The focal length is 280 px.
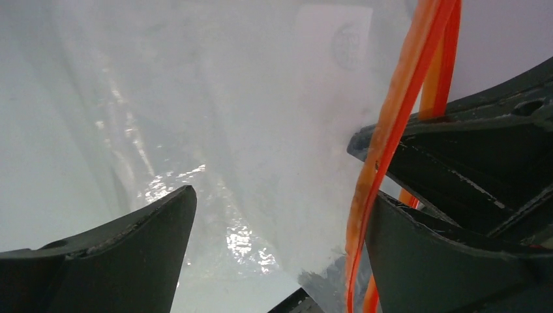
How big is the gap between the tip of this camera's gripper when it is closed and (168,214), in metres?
0.057

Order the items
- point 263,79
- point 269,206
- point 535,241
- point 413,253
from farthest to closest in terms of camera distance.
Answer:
point 263,79 > point 269,206 > point 535,241 > point 413,253

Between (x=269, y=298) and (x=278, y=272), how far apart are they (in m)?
0.031

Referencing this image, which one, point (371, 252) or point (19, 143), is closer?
point (371, 252)

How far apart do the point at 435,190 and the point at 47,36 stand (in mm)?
340

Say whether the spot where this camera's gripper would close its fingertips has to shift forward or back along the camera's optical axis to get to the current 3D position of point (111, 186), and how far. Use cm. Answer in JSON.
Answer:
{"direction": "forward", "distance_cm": 11.7}

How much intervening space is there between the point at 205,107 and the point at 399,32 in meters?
0.471

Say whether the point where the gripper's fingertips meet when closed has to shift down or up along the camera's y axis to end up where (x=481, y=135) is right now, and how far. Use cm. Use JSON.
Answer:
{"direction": "up", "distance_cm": 2.8}

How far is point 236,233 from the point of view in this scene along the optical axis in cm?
32.7

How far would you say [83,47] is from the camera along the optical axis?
27.0 cm

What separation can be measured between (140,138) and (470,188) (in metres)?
0.281

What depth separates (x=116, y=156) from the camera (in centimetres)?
27.1

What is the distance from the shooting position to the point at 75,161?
0.253 m

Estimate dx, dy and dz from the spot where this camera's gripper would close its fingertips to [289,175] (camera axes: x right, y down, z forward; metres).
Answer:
(0.017, 0.006, 0.231)

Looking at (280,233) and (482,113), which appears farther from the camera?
(280,233)

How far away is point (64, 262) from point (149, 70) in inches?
11.18

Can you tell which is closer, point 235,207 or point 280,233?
point 235,207

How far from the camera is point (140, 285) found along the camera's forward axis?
90 millimetres

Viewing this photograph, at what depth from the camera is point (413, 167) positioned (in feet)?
0.482

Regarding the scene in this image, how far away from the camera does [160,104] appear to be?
302 mm

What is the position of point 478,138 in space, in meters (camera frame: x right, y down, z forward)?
(0.089, -0.008, 0.123)

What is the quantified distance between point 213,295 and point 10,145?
0.232 metres

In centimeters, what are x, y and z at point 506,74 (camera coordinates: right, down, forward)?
(47.0, -17.1, 57.3)

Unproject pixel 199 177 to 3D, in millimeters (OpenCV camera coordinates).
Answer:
(-88, 23, 313)

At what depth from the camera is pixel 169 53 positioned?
1.034ft

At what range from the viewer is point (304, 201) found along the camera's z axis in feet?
1.274

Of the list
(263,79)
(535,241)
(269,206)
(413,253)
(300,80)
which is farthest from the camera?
(300,80)
